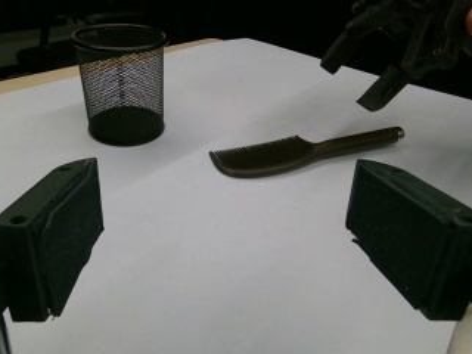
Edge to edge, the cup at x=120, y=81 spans 8cm.
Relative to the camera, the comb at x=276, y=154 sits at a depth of 33cm.
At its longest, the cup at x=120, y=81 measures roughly 12cm.
